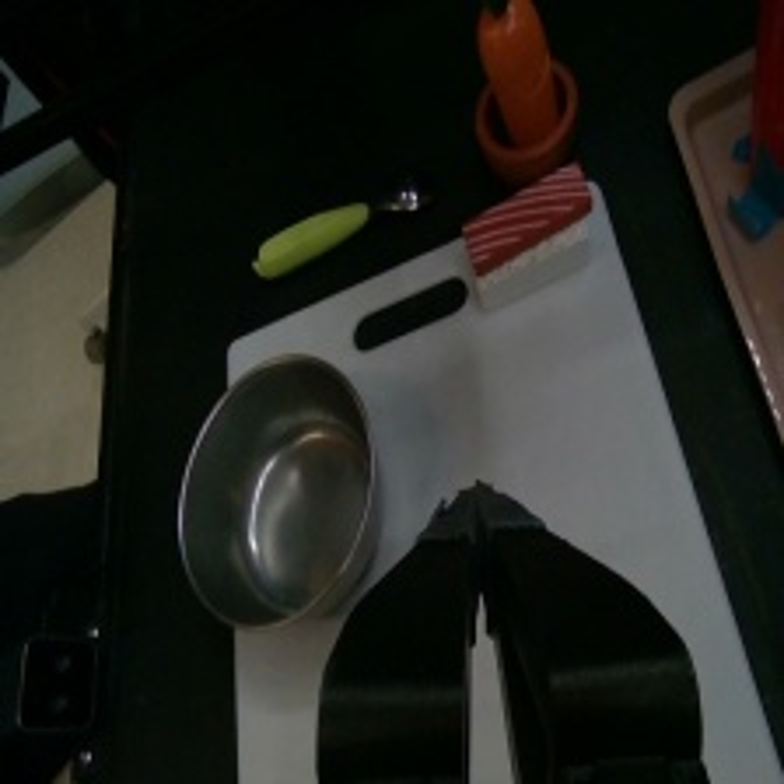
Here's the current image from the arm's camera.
Which way should the carrot be pushed to move it toward the middle of the photo, left or right? Answer in JSON.
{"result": "left"}
Is the strip of image to the left of the carrot wider than the strip to its right? Answer in JSON.
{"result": "yes"}
Would the part of the pink tray @ (778, 337) be in the half of this photo touching the neighbouring image if the neighbour went on the right? Answer in JSON.
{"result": "yes"}
